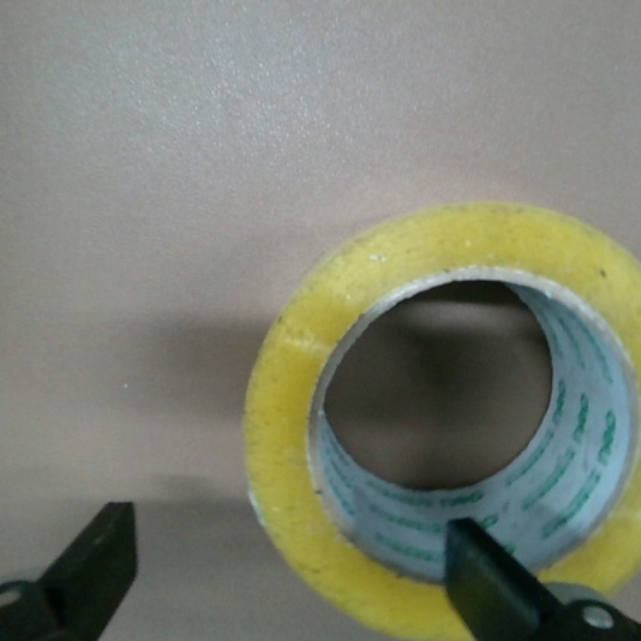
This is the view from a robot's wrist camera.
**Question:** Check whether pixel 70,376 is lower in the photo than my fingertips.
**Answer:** No

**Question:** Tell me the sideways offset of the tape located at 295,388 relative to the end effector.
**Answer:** Right by 0.1 in

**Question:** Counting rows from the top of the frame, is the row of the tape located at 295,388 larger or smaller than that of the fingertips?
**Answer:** Smaller

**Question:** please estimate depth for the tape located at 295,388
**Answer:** 4.8 in

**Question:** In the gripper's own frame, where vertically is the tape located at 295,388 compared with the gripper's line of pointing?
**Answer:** Up by 1.9 in

